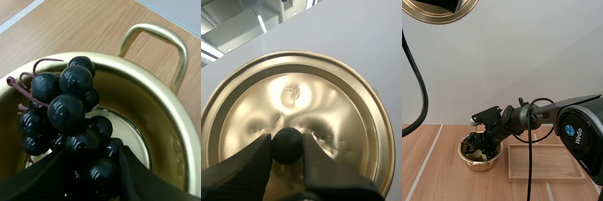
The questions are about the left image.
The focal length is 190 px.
Distance of the grapes at x=66, y=111 from the lens? Use centimeters.
Answer:
About 9.8 centimetres.
From the viewpoint of this shot, is the spot at pixel x=7, y=20 under 20 centimetres away? Reply YES or NO.
Answer:
NO.
Along the viewing direction, how far away is the spot at pixel x=195, y=137? Use centimeters.
Answer:
About 10.8 centimetres.
How far into the scene is the spot at pixel x=13, y=20, counting from the camera? Use centimeters.
Answer:
About 26.5 centimetres.
depth of the spot at pixel x=15, y=52 relative to the spot at pixel x=144, y=29, how much more
Use centimeters.
Answer:
About 11.6 centimetres.
How far is the grapes at x=66, y=111 to the spot at pixel x=15, y=52? Use centimeters.
Answer:
About 18.4 centimetres.
Camera-to-spot at pixel x=94, y=142 range? Use centimeters.
Answer:
About 10.5 centimetres.
please estimate depth for the spot at pixel x=175, y=131
Use centimeters.
Answer:
About 11.6 centimetres.
